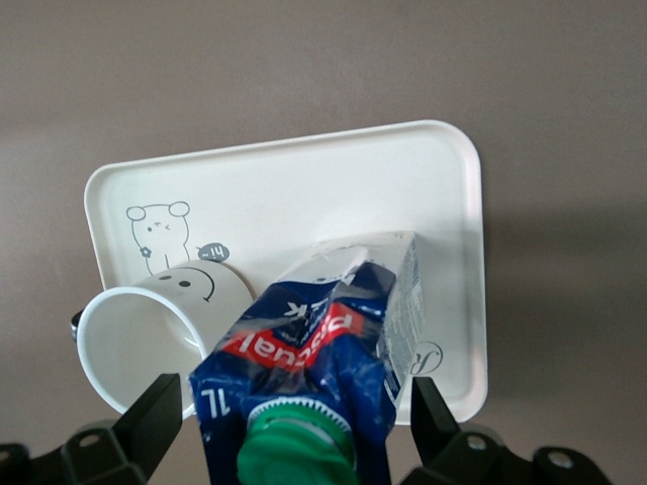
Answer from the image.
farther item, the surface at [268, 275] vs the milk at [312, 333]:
The surface at [268, 275].
